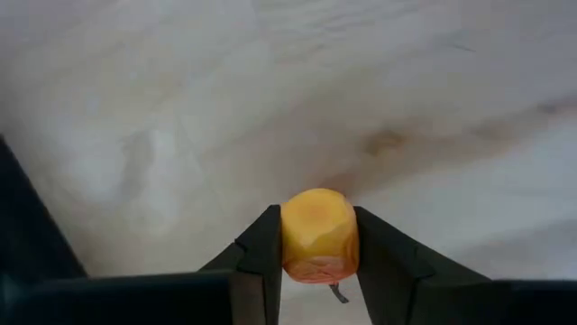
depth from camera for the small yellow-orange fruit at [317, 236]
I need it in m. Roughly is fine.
0.09m
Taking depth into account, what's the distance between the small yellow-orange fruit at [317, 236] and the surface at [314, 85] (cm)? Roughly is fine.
6cm
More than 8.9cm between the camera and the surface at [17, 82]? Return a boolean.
True
